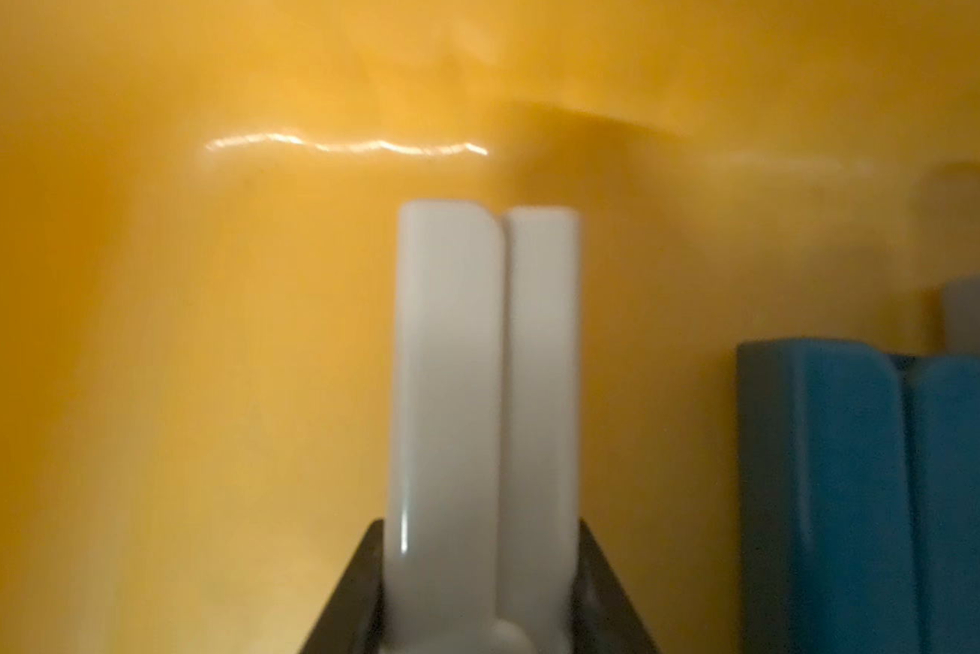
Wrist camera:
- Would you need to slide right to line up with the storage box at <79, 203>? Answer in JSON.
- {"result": false}
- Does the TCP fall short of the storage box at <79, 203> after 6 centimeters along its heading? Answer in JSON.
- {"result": false}
